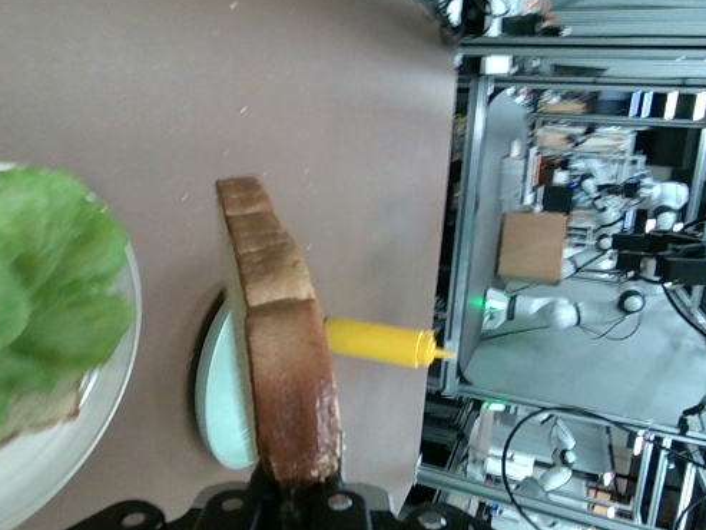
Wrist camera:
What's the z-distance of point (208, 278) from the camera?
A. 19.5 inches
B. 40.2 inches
A.
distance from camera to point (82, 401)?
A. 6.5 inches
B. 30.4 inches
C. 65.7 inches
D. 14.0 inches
D.
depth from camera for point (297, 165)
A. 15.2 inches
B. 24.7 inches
B.
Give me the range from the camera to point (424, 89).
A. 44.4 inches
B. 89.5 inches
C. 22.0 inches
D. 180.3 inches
A.
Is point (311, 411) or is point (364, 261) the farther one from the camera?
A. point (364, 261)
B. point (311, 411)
A.
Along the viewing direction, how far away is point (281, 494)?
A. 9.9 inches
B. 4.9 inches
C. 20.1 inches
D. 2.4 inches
B.
